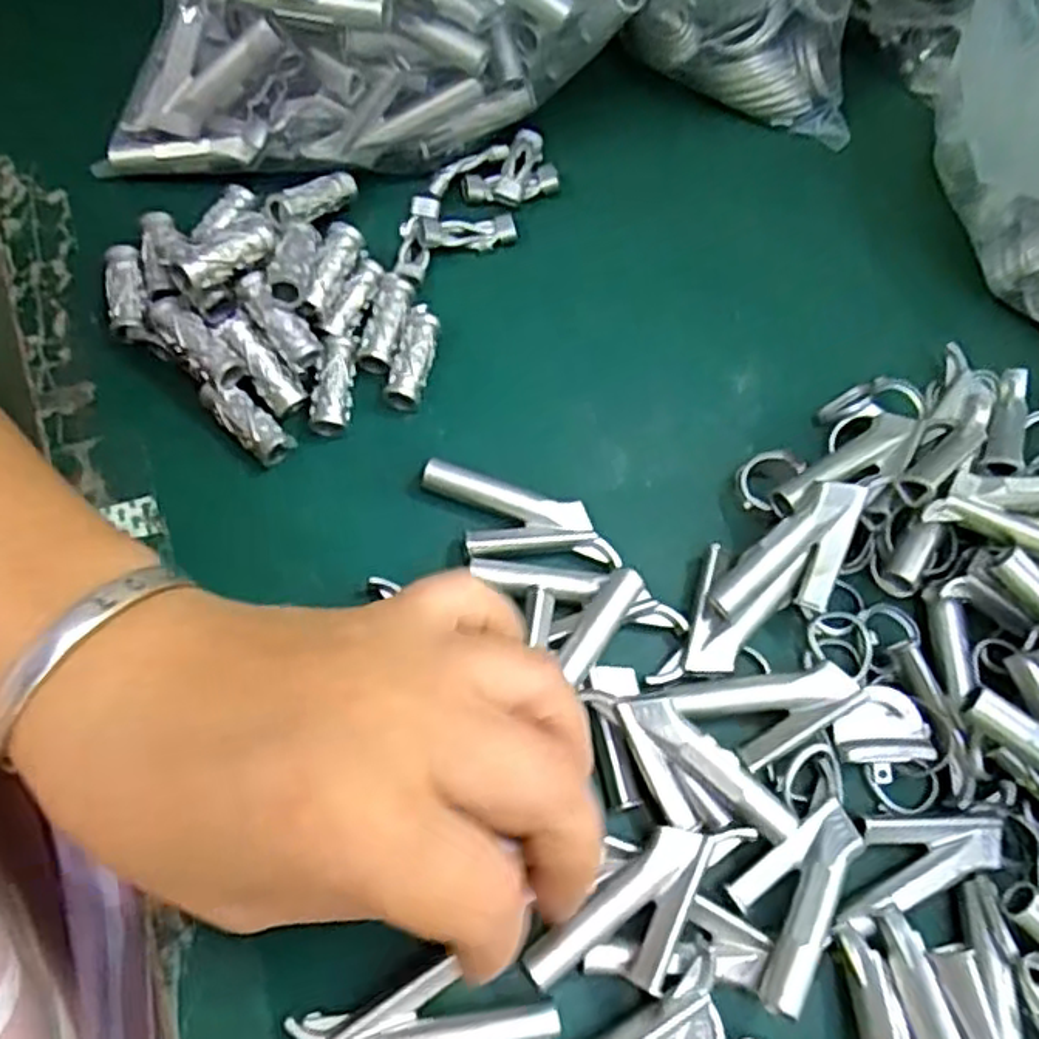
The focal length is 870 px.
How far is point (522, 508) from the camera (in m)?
0.263
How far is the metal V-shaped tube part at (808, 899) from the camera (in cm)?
22.8
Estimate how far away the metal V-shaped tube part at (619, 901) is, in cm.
22.2
